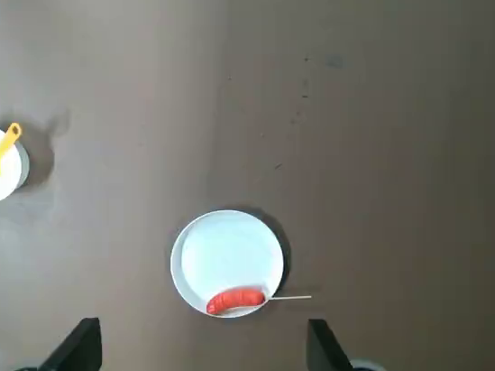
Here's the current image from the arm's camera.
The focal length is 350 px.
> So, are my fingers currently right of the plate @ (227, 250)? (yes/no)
no
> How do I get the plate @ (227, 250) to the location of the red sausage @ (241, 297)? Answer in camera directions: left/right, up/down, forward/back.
right by 0.022 m / down by 0.075 m / back by 0.012 m
